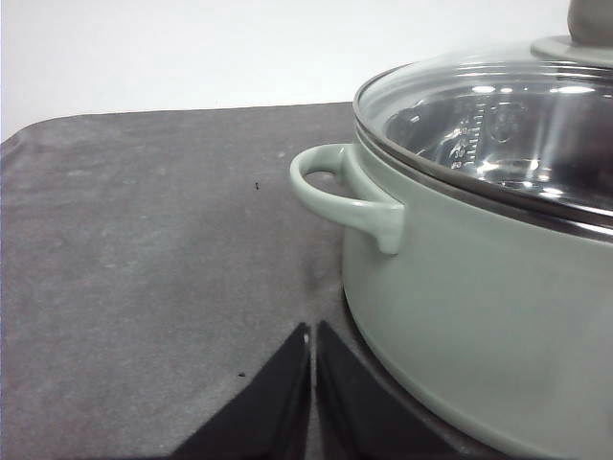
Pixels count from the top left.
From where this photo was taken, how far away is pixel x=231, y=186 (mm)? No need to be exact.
Estimated at 476 mm.
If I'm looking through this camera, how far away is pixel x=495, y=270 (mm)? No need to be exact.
155 mm or so.
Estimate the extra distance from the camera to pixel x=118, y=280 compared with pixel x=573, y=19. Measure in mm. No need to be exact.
My estimate is 95 mm.
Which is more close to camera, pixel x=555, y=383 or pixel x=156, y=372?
Pixel x=555, y=383 is in front.
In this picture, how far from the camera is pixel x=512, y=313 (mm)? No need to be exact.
Estimated at 157 mm.
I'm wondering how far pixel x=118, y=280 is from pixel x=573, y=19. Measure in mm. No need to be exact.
The distance is about 354 mm.
